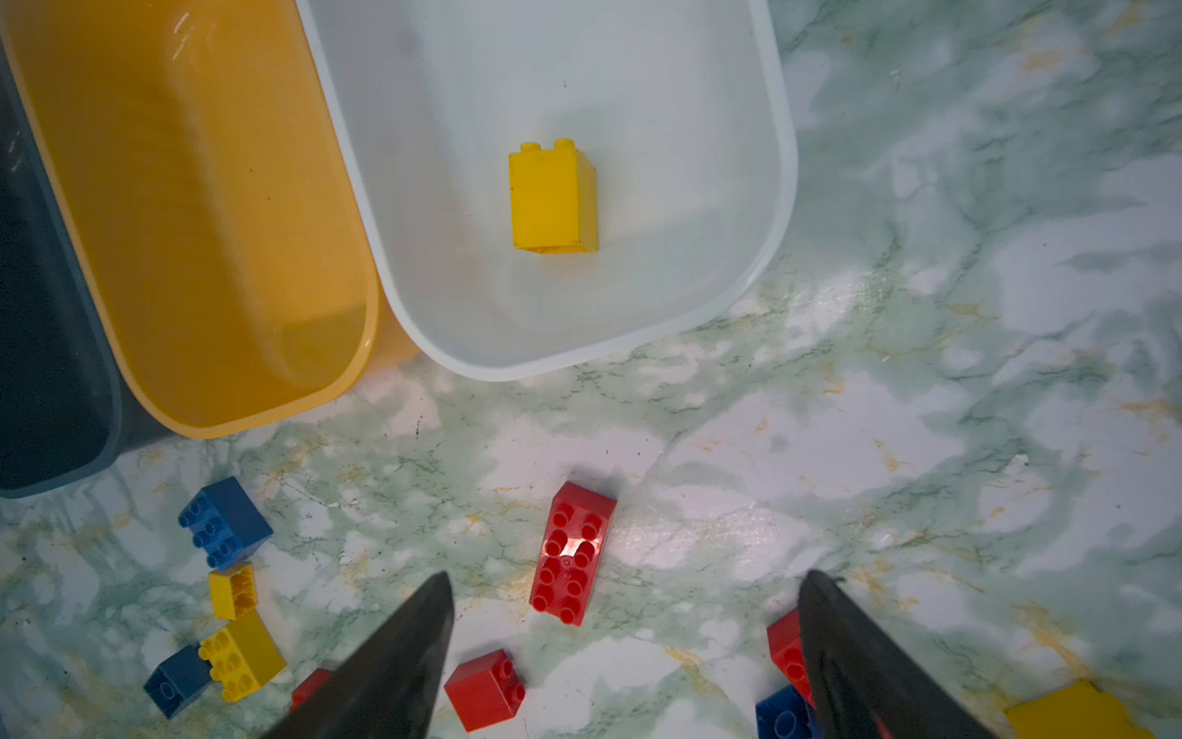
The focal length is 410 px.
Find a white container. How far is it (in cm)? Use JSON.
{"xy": [449, 80], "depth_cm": 21.4}
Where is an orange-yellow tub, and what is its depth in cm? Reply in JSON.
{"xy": [178, 114], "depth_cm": 24.8}
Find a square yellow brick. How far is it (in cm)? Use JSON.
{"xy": [551, 178], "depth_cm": 17.7}
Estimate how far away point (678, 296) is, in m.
0.202
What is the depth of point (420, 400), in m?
0.245
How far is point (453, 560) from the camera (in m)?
0.256
